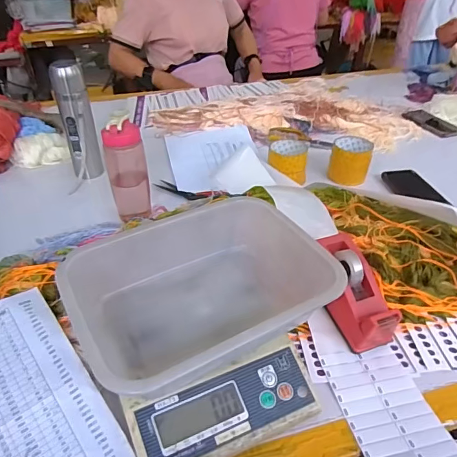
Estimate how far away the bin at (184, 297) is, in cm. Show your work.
Edge pixels: (82, 356), (337, 260)
Physical size across the view ~ 31.2 cm
Apparent size = sqrt((337 - 82)**2 + (356 - 260)**2) = 272 px
Focal length ~ 410 px
Distance from the camera = focal length * physical size / apparent size = 410 * 31.2 / 272 = 47.0 cm
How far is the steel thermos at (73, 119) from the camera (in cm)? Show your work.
Edge pixels: (65, 60), (86, 179)
Physical size across the view ~ 24.7 cm
Apparent size = sqrt((86 - 65)**2 + (179 - 60)**2) = 121 px
Distance from the camera = focal length * physical size / apparent size = 410 * 24.7 / 121 = 83.7 cm
